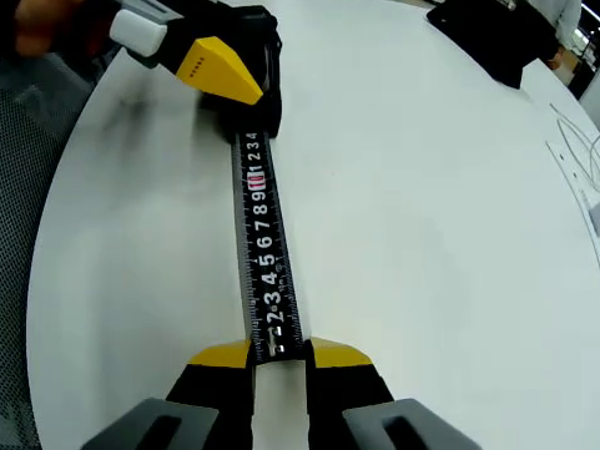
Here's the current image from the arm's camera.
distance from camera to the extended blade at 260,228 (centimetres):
13.6
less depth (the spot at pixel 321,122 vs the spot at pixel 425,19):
spot at pixel 321,122
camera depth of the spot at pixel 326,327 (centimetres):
13.3
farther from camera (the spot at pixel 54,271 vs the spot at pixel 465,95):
spot at pixel 465,95
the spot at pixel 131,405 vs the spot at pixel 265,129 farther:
spot at pixel 265,129
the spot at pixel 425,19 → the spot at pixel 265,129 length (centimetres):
49.9
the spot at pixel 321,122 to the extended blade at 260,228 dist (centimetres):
10.9
